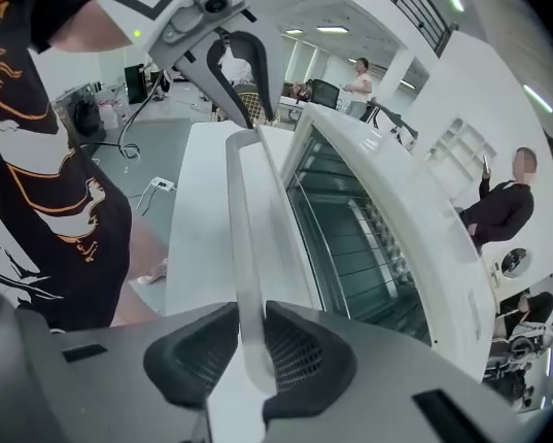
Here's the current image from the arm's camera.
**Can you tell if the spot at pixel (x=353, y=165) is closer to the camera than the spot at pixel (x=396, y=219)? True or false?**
false

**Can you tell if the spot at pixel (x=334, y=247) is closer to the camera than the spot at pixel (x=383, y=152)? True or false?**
false

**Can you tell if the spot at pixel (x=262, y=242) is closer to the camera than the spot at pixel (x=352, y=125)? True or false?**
false

